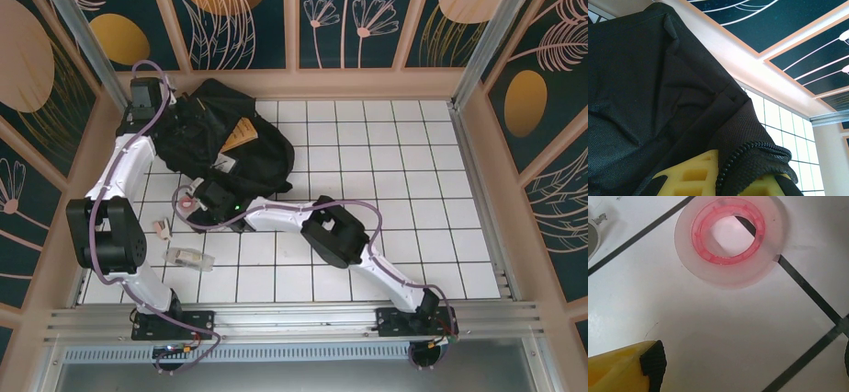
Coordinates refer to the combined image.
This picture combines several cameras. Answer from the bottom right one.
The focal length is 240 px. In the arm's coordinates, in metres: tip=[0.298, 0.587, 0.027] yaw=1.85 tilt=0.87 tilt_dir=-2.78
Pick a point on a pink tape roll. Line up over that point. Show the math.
Pink tape roll: pixel (732, 235)
Going straight down, the gripper lands at: (757, 353)
Offset right in the image ≈ -0.012 m
Offset up in the image ≈ 0.056 m
Image right, in the arm's axes = (cos(yaw), sin(yaw)) = (cos(1.85), sin(1.85)) = (-0.276, 0.961)
Image up, in the arm's axes = (-sin(yaw), cos(yaw)) = (-0.961, -0.276)
Move = offset right × image right + offset up × image up = -0.012 × (-0.276, 0.961) + 0.056 × (-0.961, -0.276) = (-0.051, -0.027) m
New position = tip + move = (0.298, 0.587) + (-0.051, -0.027) = (0.247, 0.560) m
Distance to move = √((-0.051)² + (-0.027)²) = 0.058 m
Lined up before the move (within 0.02 m)? 0.058 ≥ 0.02, so no
